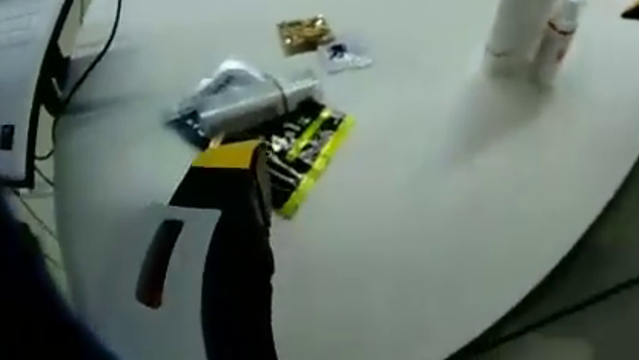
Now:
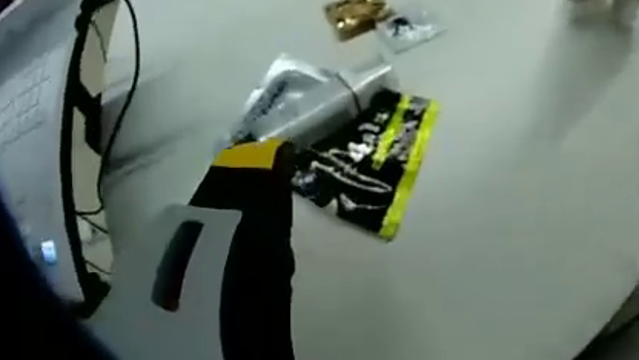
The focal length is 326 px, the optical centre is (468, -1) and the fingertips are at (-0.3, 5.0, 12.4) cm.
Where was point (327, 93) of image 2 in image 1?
[262, 91]
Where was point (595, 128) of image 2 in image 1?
[493, 166]
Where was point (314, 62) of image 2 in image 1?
[259, 66]
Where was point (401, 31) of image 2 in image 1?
[338, 56]
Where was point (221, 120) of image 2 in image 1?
[172, 95]
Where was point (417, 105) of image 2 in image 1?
[335, 116]
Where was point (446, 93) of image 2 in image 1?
[362, 112]
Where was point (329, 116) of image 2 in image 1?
[260, 108]
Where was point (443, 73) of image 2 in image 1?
[365, 96]
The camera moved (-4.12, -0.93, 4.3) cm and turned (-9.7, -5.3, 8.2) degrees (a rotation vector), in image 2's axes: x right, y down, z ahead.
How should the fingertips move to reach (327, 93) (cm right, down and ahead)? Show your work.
Match in image 1: (262, 91)
Lens distortion: too large to triangulate
Depth by eye ≈ 21.6 cm
Right of the camera ≈ -10.4 cm
Down from the camera ≈ 6.9 cm
From the fingertips = (right, down, depth) − fingertips = (-10.4, 6.9, 21.6) − (-0.3, 5.0, 12.4) = (-10.1, 1.9, 9.2) cm
Is that point where the fingertips would close? no
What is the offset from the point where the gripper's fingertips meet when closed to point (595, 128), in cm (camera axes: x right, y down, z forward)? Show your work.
Match in image 1: (493, 166)
Lens distortion: too large to triangulate
Depth by eye ≈ 24.3 cm
Right of the camera ≈ 10.6 cm
Down from the camera ≈ 10.8 cm
From the fingertips = (right, down, depth) − fingertips = (10.6, 10.8, 24.3) − (-0.3, 5.0, 12.4) = (10.9, 5.8, 11.9) cm
Is that point where the fingertips would close? no
